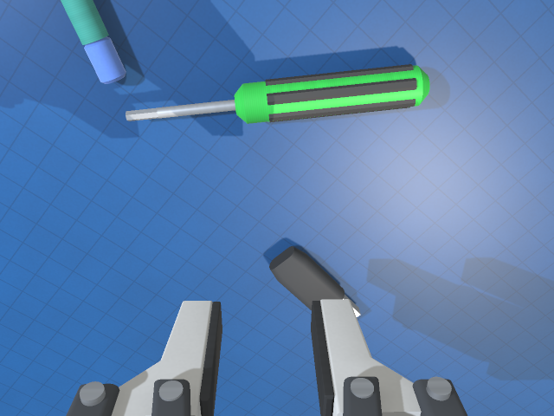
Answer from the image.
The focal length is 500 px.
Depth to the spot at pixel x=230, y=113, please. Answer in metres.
0.16
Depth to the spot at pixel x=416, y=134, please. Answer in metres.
0.17
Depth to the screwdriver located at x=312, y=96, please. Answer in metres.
0.15
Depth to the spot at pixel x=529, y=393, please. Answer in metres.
0.24
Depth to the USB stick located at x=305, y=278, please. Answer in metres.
0.19
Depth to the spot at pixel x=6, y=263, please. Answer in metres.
0.19
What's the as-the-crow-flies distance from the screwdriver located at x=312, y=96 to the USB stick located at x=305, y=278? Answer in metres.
0.07
